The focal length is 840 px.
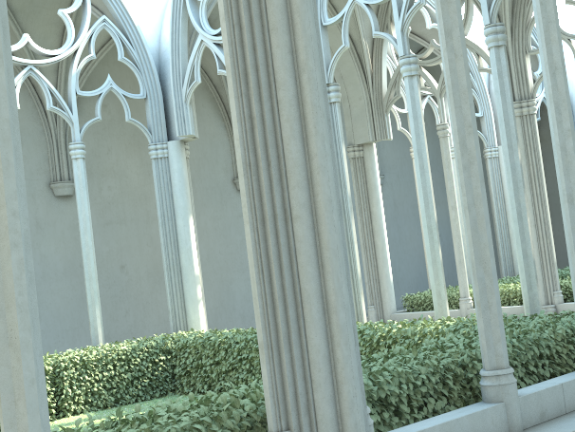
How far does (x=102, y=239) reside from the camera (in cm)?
1796

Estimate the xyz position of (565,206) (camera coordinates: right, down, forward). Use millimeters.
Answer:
(2227, -76, 6653)

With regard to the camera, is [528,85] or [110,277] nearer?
[528,85]

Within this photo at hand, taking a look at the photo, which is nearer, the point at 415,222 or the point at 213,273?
the point at 213,273

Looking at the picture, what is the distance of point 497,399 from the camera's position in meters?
5.68

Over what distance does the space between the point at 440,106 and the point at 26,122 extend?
828 centimetres

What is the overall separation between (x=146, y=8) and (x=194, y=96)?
4.76m

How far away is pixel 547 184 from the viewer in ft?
92.9

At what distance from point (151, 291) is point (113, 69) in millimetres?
4911

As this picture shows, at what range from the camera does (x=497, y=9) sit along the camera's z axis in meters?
9.06

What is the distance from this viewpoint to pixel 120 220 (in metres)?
18.3

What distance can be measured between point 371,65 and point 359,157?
1.84 metres

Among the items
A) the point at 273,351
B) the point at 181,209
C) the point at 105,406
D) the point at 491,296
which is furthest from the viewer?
the point at 181,209

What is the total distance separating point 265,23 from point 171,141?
9.61 m

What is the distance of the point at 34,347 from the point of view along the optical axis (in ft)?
12.2

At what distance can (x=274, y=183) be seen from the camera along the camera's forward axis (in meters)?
4.59

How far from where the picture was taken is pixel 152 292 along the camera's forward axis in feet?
60.9

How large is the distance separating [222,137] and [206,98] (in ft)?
3.26

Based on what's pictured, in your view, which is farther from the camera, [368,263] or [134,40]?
[368,263]

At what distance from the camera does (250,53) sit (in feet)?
15.2

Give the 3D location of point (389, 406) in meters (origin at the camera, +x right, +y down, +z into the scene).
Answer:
(0.68, 1.27, 5.59)

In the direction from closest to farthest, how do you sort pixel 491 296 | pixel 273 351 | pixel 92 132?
pixel 273 351 → pixel 491 296 → pixel 92 132

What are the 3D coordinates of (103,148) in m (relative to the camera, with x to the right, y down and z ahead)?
(-3.93, -1.44, 18.26)
